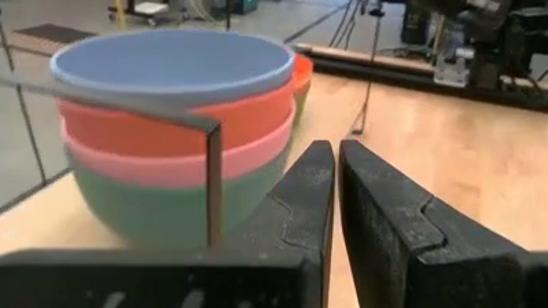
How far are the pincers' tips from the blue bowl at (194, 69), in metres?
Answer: 0.261 m
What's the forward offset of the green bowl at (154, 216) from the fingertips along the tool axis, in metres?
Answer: 0.108 m
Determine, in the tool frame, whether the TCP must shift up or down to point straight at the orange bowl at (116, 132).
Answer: down
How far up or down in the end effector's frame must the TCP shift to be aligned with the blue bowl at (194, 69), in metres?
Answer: 0.049 m down
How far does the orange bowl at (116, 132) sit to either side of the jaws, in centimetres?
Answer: 10.3 cm left
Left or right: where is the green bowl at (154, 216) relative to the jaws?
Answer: left
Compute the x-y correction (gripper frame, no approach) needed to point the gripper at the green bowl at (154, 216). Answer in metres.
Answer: 0.089 m left, 0.093 m down
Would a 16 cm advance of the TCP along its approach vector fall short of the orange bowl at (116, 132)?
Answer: no
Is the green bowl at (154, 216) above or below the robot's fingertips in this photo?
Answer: below
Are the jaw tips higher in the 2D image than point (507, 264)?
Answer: yes
